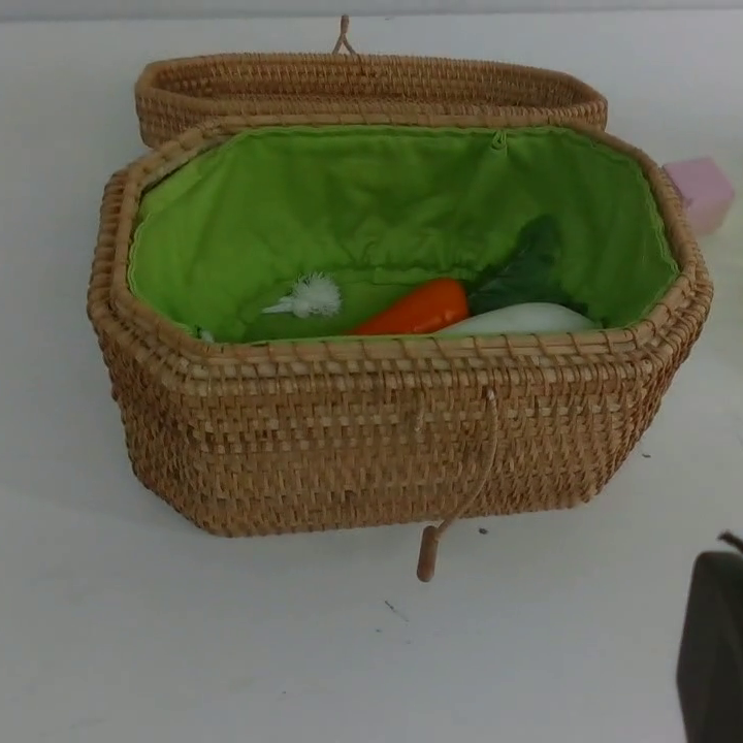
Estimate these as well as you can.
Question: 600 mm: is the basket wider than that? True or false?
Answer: false

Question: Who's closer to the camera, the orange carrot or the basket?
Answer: basket

